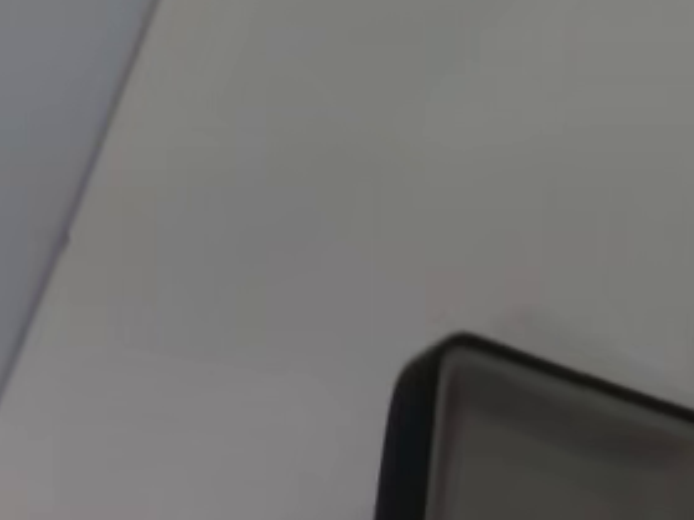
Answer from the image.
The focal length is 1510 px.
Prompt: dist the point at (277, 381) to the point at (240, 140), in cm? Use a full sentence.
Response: The distance from the point at (277, 381) to the point at (240, 140) is 7.3cm.

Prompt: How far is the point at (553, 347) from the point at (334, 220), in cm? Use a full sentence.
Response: The estimated distance from the point at (334, 220) to the point at (553, 347) is 7.1cm.

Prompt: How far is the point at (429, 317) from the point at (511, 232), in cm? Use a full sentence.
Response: The direct distance between the point at (429, 317) and the point at (511, 232) works out to 2.6cm.

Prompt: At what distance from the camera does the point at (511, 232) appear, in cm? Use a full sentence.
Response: The image puts the point at (511, 232) at a depth of 32.9cm.

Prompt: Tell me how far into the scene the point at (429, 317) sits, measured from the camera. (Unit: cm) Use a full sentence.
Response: In camera coordinates, the point at (429, 317) has a depth of 32.9cm.

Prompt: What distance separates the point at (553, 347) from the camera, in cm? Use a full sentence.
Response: The distance between the camera and the point at (553, 347) comes out to 31.0cm.

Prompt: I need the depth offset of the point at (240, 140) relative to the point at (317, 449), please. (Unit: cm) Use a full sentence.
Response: The difference in camera distance, the point at (240, 140) minus the point at (317, 449), is 5.7cm.

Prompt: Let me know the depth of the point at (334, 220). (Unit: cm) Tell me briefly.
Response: The point at (334, 220) sits 35.7cm from the camera.

